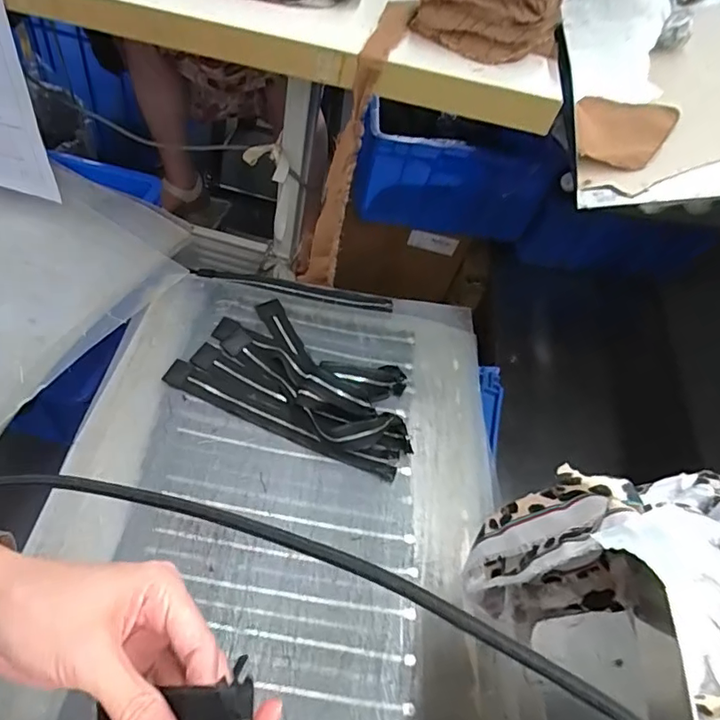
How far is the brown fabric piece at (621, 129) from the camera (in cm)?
61.4
